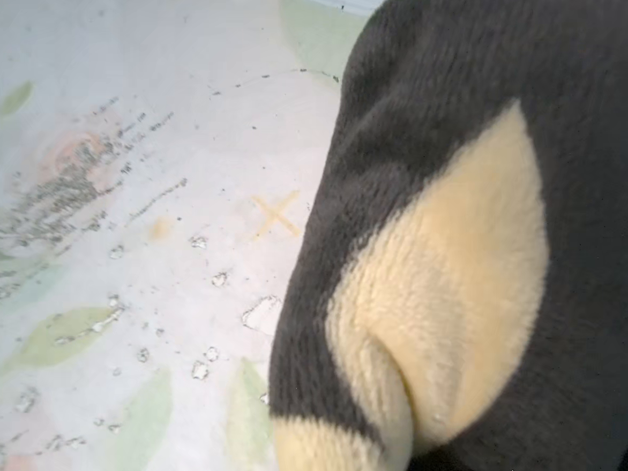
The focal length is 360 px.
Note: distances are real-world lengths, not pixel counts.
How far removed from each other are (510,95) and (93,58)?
0.286 meters

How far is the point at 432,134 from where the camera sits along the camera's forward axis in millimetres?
77

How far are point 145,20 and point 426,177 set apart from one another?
0.271 metres

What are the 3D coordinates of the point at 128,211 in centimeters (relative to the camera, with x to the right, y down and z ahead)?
(-10.2, -1.1, 21.4)

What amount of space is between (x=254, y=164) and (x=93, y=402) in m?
0.135

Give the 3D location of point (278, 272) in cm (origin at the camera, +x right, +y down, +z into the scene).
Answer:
(-1.6, 1.7, 17.5)

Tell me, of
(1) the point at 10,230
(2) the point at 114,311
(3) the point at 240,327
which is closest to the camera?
(3) the point at 240,327

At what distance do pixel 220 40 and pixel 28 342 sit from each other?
195 millimetres

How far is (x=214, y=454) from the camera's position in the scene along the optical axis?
0.499 feet

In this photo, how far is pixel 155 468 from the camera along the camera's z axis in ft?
0.514

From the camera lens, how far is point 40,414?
18.2 centimetres

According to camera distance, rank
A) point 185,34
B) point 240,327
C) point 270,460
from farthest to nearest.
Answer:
point 185,34 > point 240,327 > point 270,460

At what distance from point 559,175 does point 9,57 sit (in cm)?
36.8

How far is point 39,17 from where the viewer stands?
1.006ft

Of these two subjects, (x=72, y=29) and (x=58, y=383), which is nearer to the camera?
(x=58, y=383)

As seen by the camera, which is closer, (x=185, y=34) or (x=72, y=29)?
(x=185, y=34)

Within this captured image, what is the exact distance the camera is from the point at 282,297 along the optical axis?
17.0 cm

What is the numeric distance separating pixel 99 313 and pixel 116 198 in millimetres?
62

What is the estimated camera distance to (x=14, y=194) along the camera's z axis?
243 mm

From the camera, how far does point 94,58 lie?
0.272 m

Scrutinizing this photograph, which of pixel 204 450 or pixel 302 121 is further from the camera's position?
pixel 302 121

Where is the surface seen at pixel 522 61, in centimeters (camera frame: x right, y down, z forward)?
(4.3, -3.3, 7.3)

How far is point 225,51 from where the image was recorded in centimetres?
24.1
